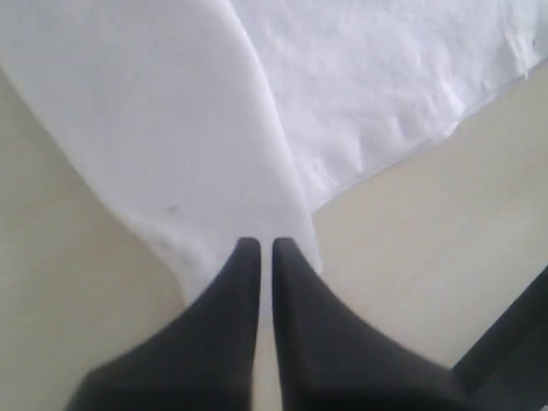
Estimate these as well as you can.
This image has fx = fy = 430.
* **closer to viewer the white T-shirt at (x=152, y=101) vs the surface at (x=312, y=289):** The surface at (x=312, y=289)
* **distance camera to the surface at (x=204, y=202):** 0.181 metres
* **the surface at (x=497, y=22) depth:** 0.244 metres
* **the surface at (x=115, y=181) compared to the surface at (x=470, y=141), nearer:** The surface at (x=115, y=181)
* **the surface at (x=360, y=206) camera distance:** 0.224 metres
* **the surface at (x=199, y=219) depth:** 0.182 metres
